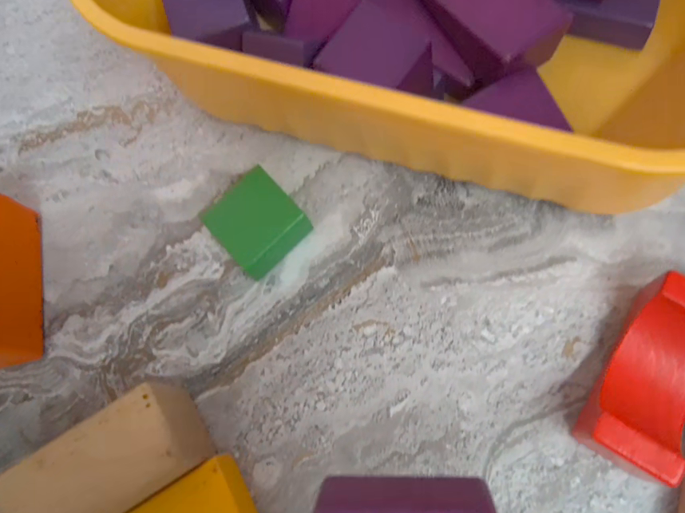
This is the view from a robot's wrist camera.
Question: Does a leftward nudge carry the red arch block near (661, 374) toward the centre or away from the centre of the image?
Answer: toward the centre

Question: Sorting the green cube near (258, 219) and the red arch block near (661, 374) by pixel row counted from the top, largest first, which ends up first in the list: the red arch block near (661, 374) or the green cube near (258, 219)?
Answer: the red arch block

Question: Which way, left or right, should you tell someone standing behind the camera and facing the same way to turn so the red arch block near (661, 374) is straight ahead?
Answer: right

